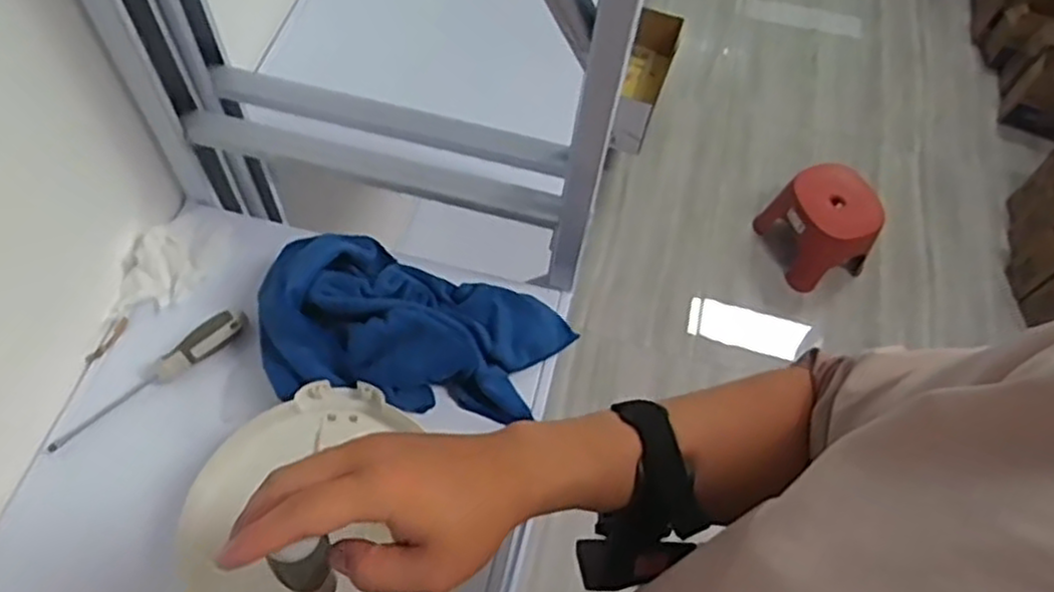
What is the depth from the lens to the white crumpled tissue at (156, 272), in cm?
69.7
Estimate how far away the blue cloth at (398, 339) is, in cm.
66.2
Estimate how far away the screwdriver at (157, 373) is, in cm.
65.5
